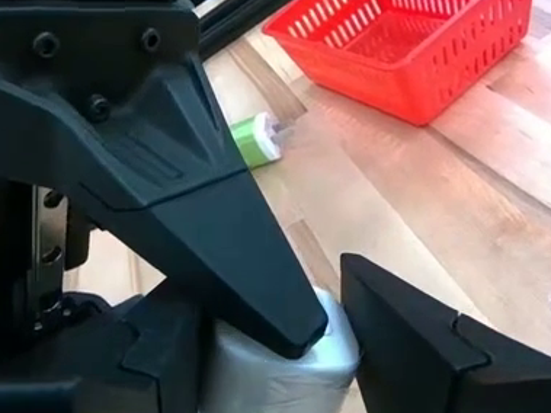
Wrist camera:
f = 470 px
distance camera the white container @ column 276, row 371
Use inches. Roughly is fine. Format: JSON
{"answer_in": 3}
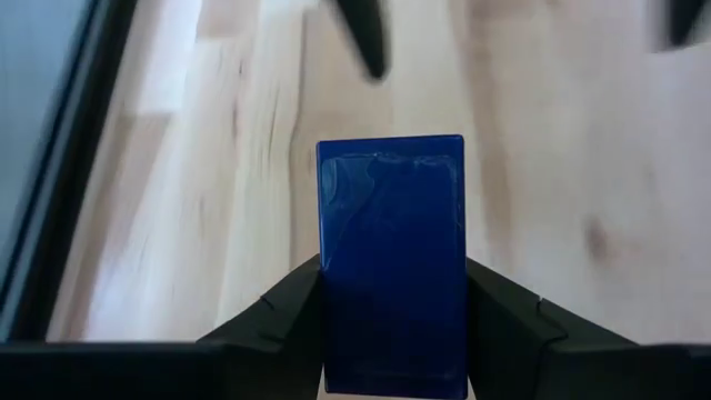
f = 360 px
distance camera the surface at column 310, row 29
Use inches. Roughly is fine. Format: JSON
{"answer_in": 9}
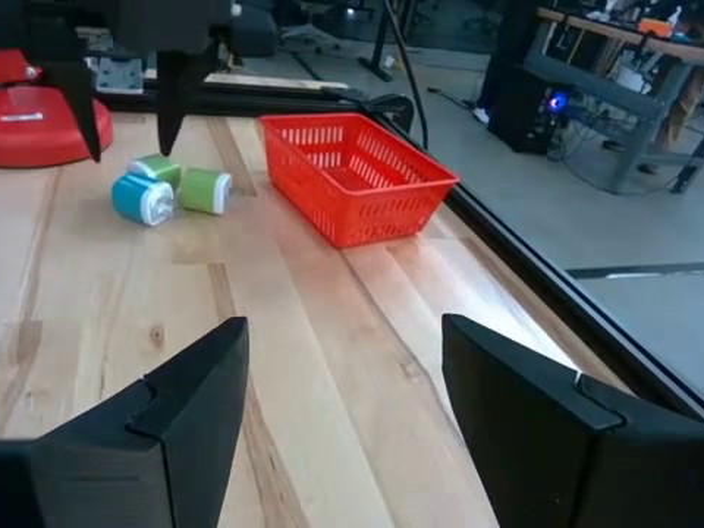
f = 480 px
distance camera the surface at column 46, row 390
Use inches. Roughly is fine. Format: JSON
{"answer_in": 9}
